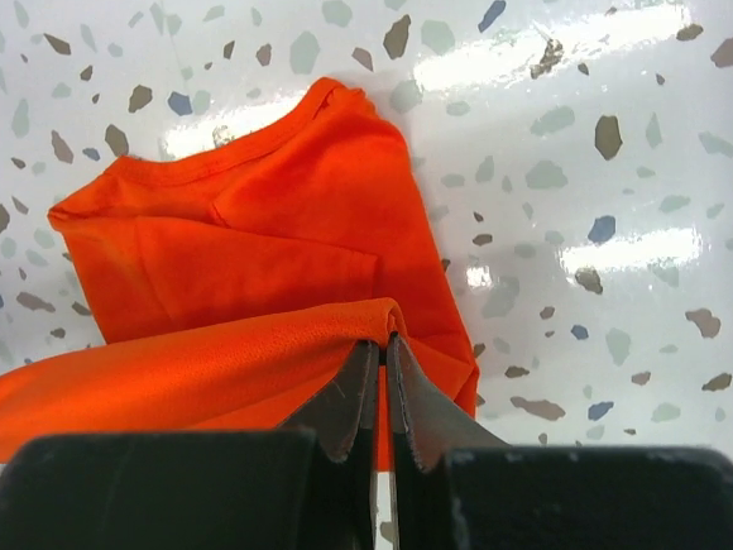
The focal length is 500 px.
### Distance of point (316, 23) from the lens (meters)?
0.256 m

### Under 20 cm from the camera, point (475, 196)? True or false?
false

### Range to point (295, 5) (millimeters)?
256 mm

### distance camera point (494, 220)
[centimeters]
26.0 cm

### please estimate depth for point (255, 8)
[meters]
0.261 m

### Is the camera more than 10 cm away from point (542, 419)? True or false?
true

